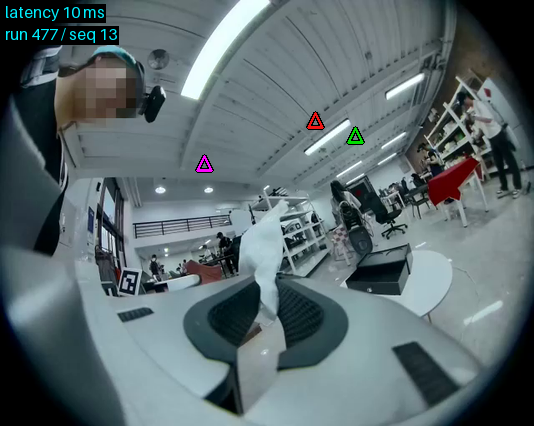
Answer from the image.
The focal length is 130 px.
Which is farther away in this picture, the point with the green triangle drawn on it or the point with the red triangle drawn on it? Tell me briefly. The point with the green triangle drawn on it is deeper.
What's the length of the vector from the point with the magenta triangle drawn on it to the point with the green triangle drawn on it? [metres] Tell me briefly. It comes to 4.40 metres.
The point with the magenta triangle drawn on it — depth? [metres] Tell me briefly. Its depth is about 2.48 metres.
